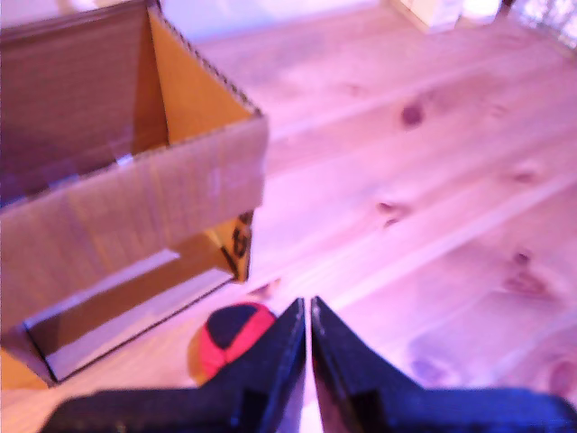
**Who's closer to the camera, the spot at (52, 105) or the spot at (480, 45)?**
The spot at (52, 105), by the look of it.

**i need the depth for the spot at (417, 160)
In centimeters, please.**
46.4 centimeters or so.

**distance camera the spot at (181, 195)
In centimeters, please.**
The camera is 20.7 centimeters from the spot at (181, 195).

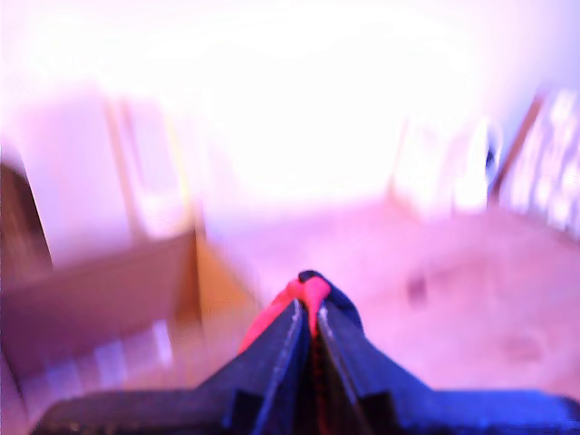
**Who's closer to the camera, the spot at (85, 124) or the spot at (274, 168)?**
The spot at (85, 124), by the look of it.

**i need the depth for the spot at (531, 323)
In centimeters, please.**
47.2 centimeters or so.

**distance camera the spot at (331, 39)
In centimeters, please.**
The camera is 52.3 centimeters from the spot at (331, 39).

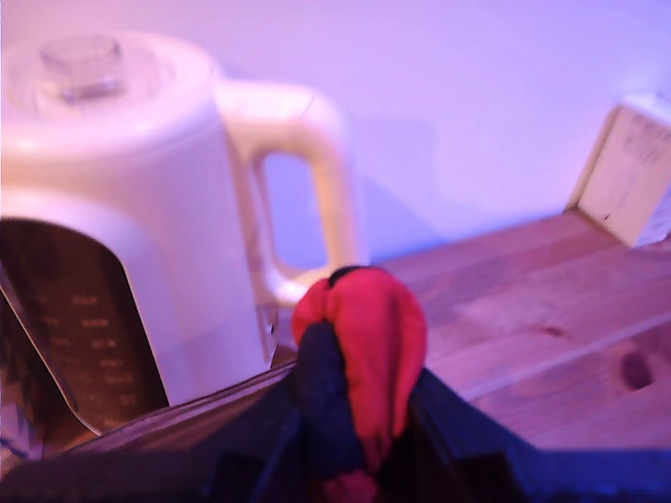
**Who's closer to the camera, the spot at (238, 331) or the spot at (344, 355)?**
The spot at (344, 355), by the look of it.

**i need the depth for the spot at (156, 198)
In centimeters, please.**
21.6 centimeters or so.

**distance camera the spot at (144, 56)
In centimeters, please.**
The camera is 25.2 centimeters from the spot at (144, 56).

